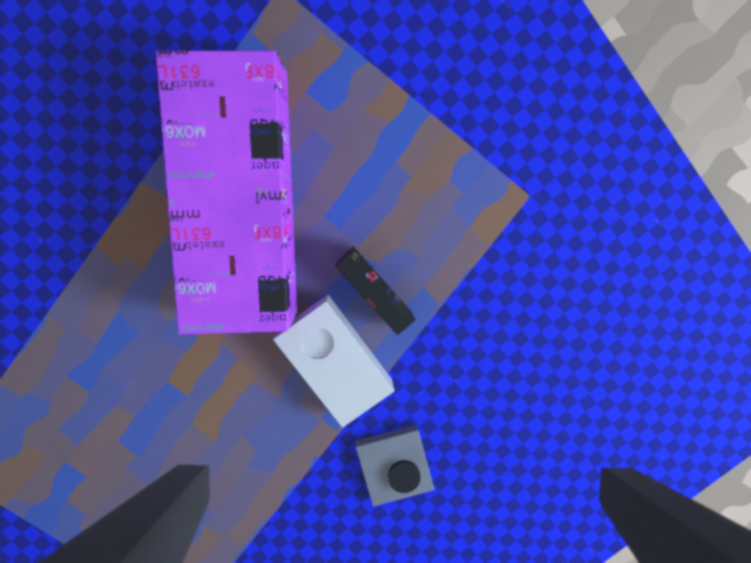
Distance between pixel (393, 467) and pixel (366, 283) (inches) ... 7 inches
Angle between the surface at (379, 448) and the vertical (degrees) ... 89 degrees
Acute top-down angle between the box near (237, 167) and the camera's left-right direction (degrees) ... 89 degrees
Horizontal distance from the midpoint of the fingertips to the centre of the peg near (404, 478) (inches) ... 8 inches
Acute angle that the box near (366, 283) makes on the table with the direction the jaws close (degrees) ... 48 degrees
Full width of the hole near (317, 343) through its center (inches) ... 1 inch
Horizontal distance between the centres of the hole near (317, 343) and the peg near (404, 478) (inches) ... 6 inches
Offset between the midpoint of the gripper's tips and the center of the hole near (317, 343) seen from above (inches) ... 3 inches
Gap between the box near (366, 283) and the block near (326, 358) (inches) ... 1 inch
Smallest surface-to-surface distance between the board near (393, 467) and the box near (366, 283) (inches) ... 4 inches
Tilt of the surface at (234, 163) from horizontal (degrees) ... 0 degrees
